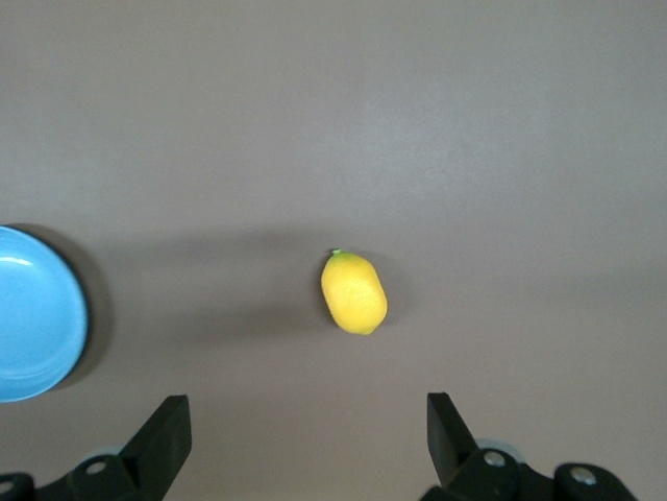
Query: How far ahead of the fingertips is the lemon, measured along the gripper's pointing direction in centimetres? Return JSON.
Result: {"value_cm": 23.1}
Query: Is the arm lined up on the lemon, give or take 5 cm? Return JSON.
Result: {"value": true}
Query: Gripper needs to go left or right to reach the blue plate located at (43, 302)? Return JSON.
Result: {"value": "left"}
